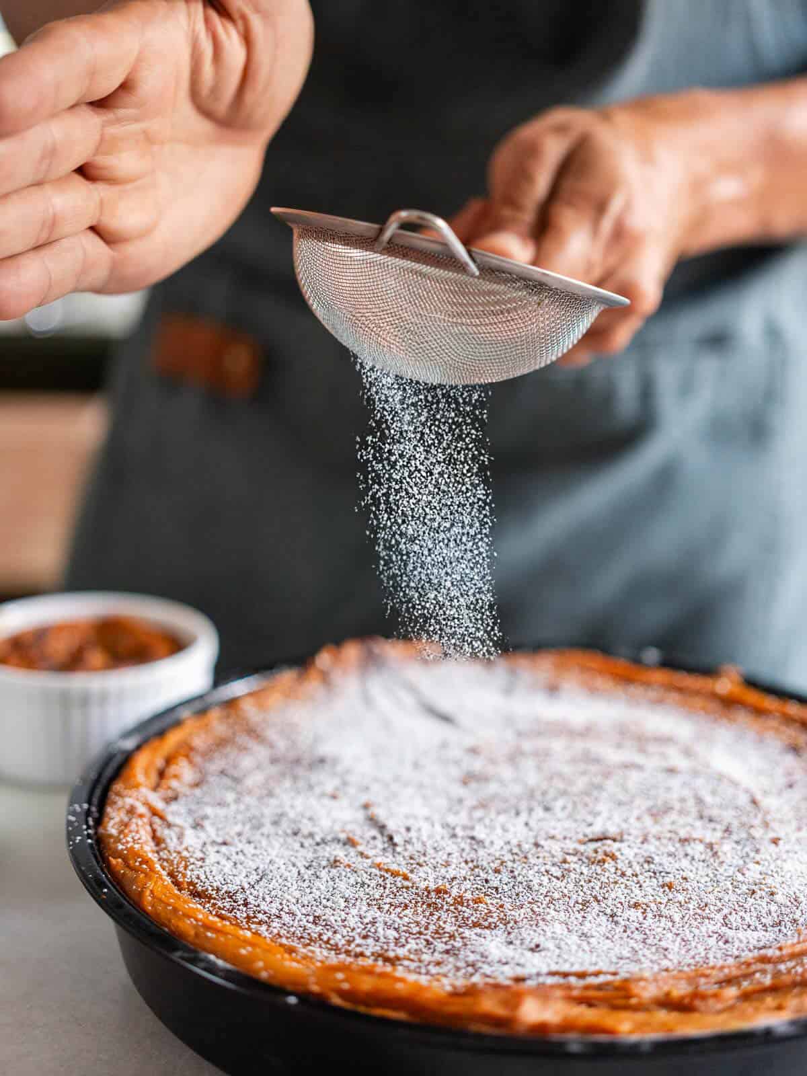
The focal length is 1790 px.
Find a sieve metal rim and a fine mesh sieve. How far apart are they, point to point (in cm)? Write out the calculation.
Sieve metal rim: pixel (446, 251), depth ≈ 47.9 cm
Fine mesh sieve: pixel (437, 299), depth ≈ 50.1 cm
Gap in the image plane ≈ 1.0 cm
Depth gap = 50.1 - 47.9 = 2.2 cm
Total distance = √(gap in the image plane² + depth gap²) = √(1.0² + 2.2²) = 2.4 cm
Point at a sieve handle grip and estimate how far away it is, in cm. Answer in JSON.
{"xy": [428, 224], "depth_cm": 47.2}
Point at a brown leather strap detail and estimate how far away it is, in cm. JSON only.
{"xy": [207, 355], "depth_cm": 73.1}
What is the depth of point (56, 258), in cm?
46.2
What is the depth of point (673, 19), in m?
0.662
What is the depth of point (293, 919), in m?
0.449
